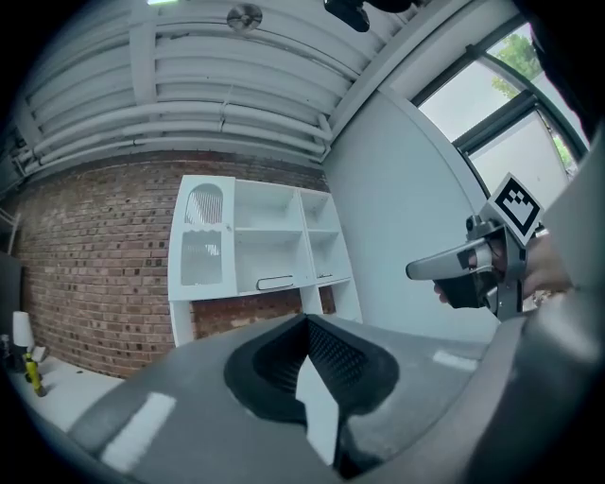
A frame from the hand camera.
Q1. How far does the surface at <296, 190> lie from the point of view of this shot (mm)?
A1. The depth is 933 mm.

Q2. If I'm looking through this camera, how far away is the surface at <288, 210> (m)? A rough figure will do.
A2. It's 1.03 m away.

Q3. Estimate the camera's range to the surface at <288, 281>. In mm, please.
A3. Somewhere near 625 mm.

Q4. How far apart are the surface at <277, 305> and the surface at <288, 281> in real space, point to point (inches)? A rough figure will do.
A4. About 16 in.

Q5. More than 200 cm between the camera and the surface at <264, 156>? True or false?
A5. false

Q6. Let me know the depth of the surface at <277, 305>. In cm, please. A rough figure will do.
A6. 91 cm or so.

